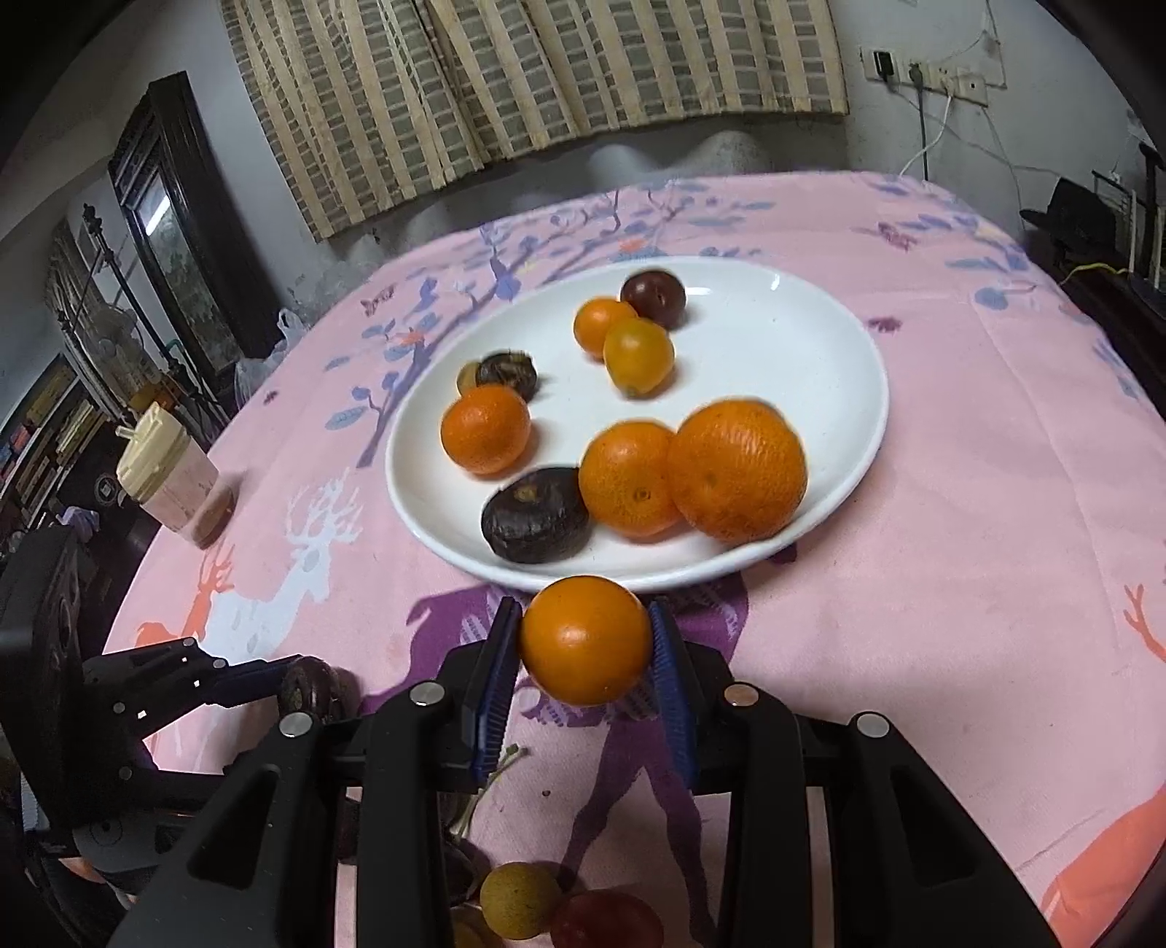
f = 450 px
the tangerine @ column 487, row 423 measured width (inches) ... 1.7
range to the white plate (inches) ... 9.3
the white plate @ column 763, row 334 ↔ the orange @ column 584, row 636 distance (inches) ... 8.3
